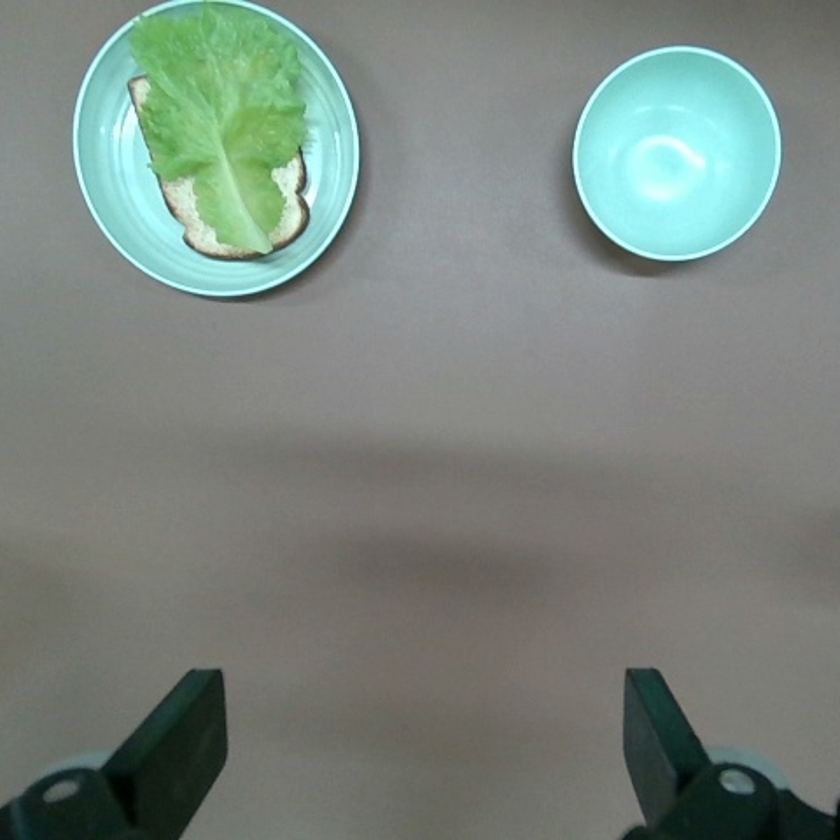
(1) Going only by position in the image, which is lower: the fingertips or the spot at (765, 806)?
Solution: the spot at (765, 806)
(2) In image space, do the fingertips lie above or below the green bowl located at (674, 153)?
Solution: below
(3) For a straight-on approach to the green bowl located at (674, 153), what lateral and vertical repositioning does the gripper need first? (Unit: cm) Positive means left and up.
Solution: -15.6, 22.9
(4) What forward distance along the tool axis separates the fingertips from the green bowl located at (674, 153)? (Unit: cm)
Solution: 33.7
